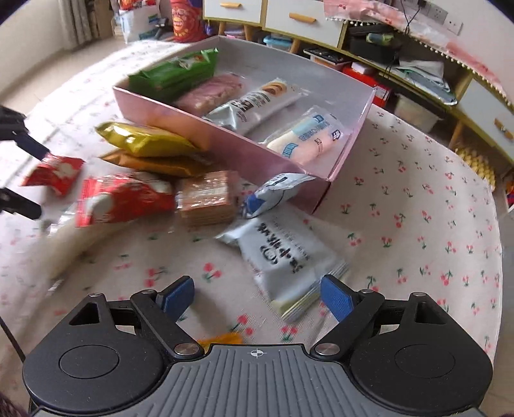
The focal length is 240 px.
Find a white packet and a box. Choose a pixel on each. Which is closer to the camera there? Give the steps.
White packet: pixel (288, 261), depth ≈ 15.8 cm
Box: pixel (259, 63), depth ≈ 29.8 cm
Compare the depths: 15.8 < 29.8
Answer: white packet
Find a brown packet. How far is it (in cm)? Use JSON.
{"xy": [182, 167], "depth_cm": 18.2}
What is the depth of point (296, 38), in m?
0.86
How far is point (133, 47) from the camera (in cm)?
38.4
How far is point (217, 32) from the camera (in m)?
1.06
